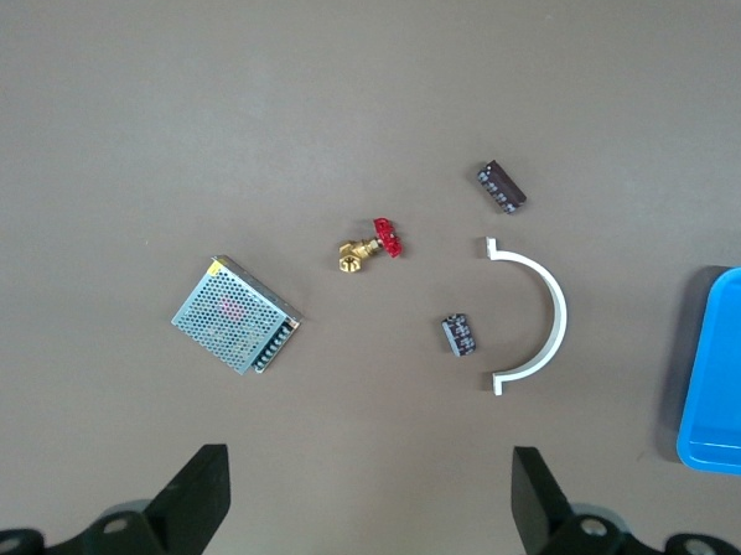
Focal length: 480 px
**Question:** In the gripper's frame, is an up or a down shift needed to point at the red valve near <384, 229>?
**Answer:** up

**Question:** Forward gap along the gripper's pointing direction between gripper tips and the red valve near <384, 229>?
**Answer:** 15.9in

